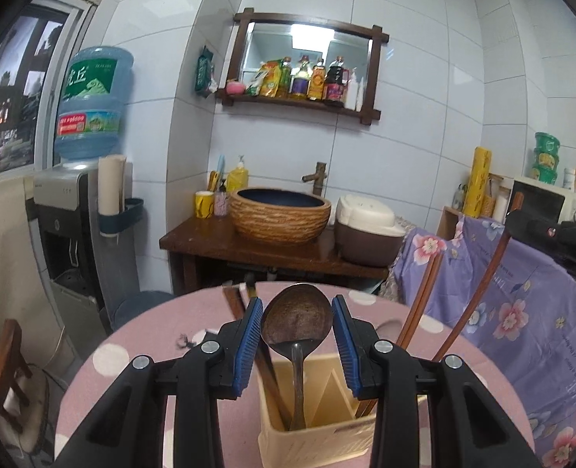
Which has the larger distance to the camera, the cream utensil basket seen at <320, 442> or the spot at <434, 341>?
the spot at <434, 341>
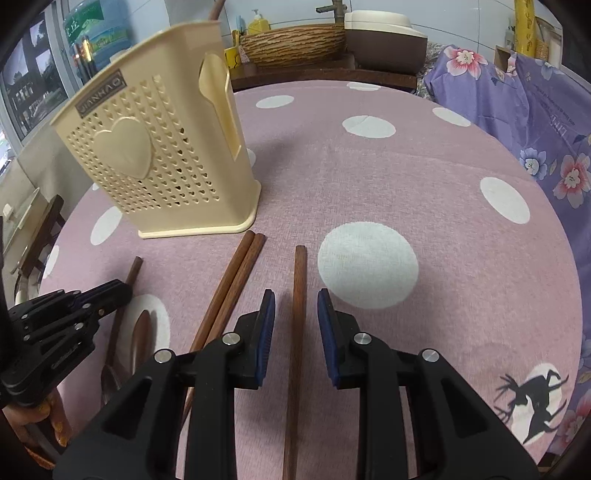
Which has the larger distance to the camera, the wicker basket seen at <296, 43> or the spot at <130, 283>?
the wicker basket seen at <296, 43>
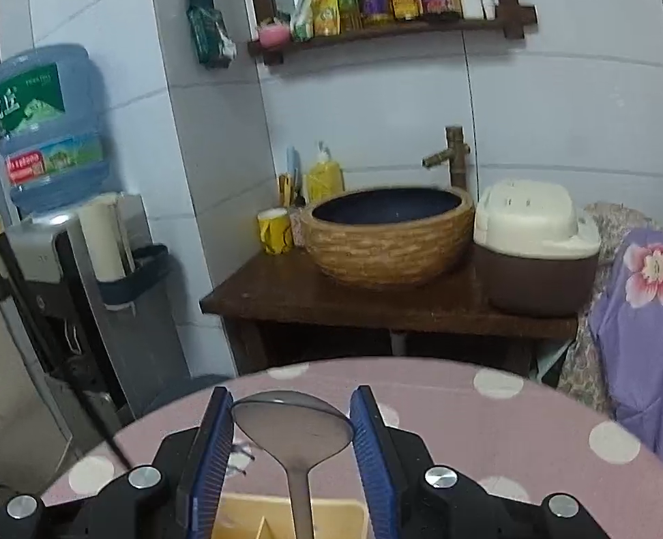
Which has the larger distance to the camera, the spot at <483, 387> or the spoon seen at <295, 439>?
the spot at <483, 387>
